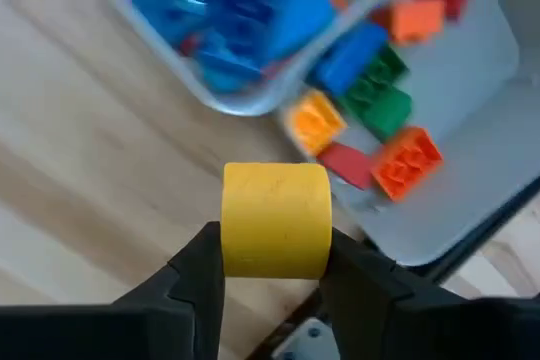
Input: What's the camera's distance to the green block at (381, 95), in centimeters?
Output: ~21.7 cm.
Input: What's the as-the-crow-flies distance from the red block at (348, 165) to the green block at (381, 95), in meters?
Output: ~0.052 m.
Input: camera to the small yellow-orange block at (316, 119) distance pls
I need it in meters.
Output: ~0.200 m.
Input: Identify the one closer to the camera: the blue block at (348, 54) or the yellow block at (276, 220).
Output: The yellow block.
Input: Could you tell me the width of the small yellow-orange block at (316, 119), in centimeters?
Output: ~3.1 cm.
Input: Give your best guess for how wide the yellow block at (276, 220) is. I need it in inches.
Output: ~1.2 in.
